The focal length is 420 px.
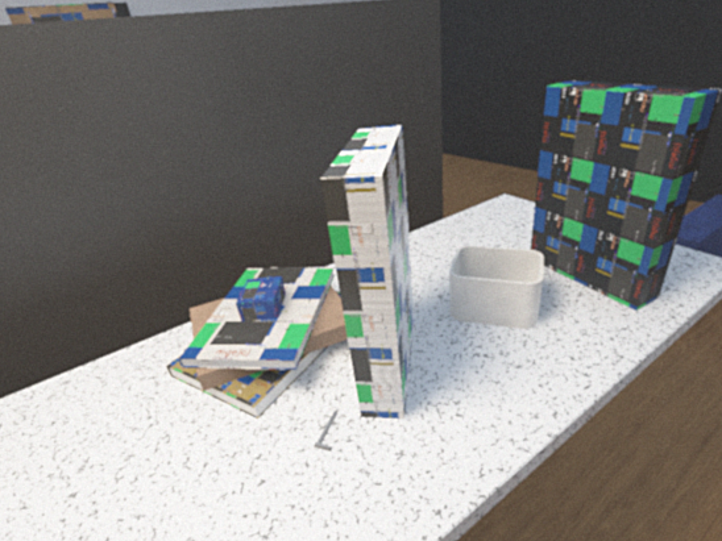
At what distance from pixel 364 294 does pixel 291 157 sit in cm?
64.9

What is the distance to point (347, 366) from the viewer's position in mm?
575

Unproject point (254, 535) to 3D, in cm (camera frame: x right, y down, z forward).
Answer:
(-9.9, 24.8, 39.5)

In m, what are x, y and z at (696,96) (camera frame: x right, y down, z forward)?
(0.378, -0.196, 0.451)

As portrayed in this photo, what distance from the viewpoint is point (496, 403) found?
489mm

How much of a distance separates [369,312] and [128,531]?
1.034 feet

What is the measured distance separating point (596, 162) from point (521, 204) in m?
0.403

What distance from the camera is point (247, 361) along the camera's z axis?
521mm

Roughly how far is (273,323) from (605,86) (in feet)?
1.849

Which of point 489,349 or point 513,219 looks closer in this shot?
point 489,349

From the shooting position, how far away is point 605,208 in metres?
0.591

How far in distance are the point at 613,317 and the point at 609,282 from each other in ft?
0.201

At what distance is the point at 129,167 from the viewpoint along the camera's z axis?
2.628 ft

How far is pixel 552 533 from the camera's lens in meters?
1.077

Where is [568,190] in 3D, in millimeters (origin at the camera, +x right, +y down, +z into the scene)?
(325, -126, 638)

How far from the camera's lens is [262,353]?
52.3 centimetres

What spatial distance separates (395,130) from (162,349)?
0.482 m

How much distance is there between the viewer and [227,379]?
0.545 m

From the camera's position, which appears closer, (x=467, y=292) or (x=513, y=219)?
(x=467, y=292)

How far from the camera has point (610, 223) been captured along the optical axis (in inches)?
23.27
